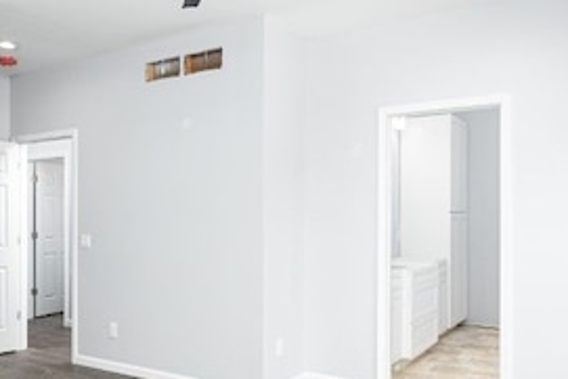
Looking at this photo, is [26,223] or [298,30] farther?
[26,223]

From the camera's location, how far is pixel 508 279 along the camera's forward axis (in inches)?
156

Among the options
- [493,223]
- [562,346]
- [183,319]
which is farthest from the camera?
[493,223]

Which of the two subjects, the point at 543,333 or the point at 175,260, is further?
the point at 175,260

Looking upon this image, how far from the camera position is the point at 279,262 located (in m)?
4.41

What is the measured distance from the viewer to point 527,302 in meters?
3.92

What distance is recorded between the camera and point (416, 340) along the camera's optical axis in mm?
5480

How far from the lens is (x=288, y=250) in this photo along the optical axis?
453cm

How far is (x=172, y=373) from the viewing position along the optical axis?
4.58 m

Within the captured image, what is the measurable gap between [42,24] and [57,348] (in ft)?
10.4

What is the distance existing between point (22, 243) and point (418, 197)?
4.26 meters

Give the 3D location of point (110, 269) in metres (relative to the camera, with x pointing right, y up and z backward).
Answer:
(-1.51, -0.69, -4.97)

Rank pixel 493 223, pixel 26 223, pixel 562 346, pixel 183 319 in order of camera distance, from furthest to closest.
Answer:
pixel 493 223, pixel 26 223, pixel 183 319, pixel 562 346

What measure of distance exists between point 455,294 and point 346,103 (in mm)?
3442

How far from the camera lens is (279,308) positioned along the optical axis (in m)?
4.40

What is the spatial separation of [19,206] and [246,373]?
2976 mm

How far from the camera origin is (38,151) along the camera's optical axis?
5.83 meters

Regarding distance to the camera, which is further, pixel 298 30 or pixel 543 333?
pixel 298 30

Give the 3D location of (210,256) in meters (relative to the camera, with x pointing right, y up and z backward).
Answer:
(-0.57, -0.51, -4.42)

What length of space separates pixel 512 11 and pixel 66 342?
5.06 metres

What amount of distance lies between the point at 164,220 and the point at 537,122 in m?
2.76

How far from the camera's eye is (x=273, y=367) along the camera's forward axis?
169 inches

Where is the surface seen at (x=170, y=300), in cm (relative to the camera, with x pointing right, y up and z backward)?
(-91, -89, -462)
